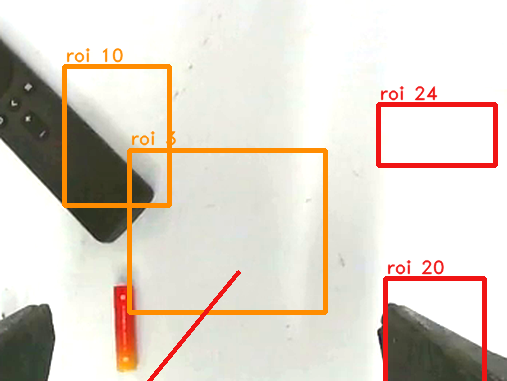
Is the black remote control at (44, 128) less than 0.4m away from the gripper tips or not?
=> Yes.
